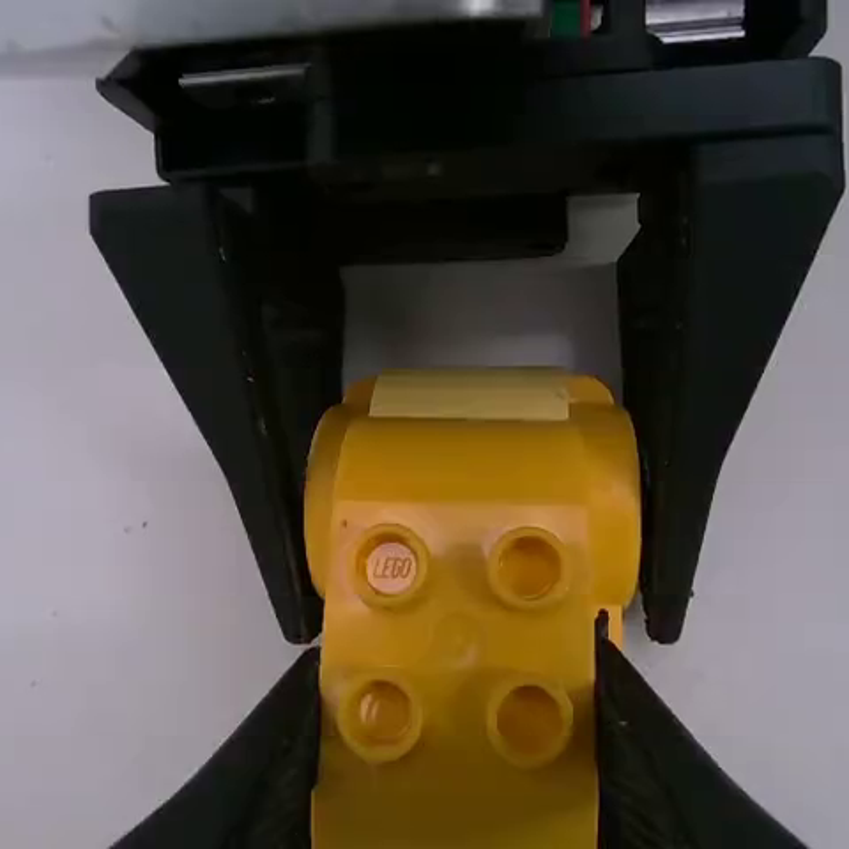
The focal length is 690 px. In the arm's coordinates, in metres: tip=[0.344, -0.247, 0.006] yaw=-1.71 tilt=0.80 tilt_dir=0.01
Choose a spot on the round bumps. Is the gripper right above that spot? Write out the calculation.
Round bumps: at (531, 568)
Where the gripper would land: (457, 681)
Offset right in the image ~ 0.012 m
Offset up in the image ~ 0.014 m
Image right, in the arm's axes = (cos(yaw), sin(yaw)) = (cos(-1.71), sin(-1.71)) = (-0.139, -0.990)
Image up, in the arm's axes = (-sin(yaw), cos(yaw)) = (0.990, -0.139)
Move = offset right * image right + offset up * image up = 0.012 * (-0.139, -0.990) + 0.014 * (0.990, -0.139) = (0.012, -0.014) m
Goal = tip + move = (0.344, -0.247) + (0.012, -0.014) = (0.356, -0.261) m
Length of the move = sqrt(0.012**2 + (-0.014)**2) = 0.018 m
Lined up (within 0.02 m)? 0.018 < 0.02, so yes
